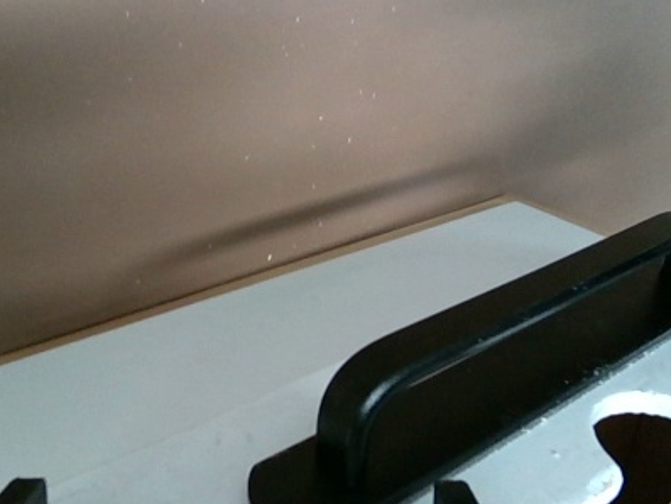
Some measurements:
How much farther from the viewer is the spot at <587, 48> than the spot at <480, 383>?
Options: 915 millimeters | 102 millimeters | 211 millimeters | 440 millimeters
Answer: 211 millimeters
If you stretched a string from the spot at <560, 5> straight to the spot at <546, 56>, how long would it be? A rough figure will do.
Answer: 29 millimeters
How far does the spot at <110, 95> lie from the point of view of this shot?
Options: 76 millimeters | 245 millimeters | 136 millimeters
Answer: 245 millimeters
Is it the spot at <546, 56> or the spot at <156, 224> that's closer to the camera?
Options: the spot at <546, 56> | the spot at <156, 224>
Answer: the spot at <156, 224>
what is distance of the spot at <70, 117> to the camera
Options: 59 millimeters | 118 millimeters | 238 millimeters | 481 millimeters
Answer: 238 millimeters
How far does the spot at <560, 5> lie from the point of view of this shot?
Options: 196 millimeters | 392 millimeters
Answer: 392 millimeters
Tell me the distance between the spot at <480, 383> and the spot at <156, 224>.
Options: 151 millimeters | 47 millimeters | 85 millimeters | 270 millimeters
Answer: 151 millimeters
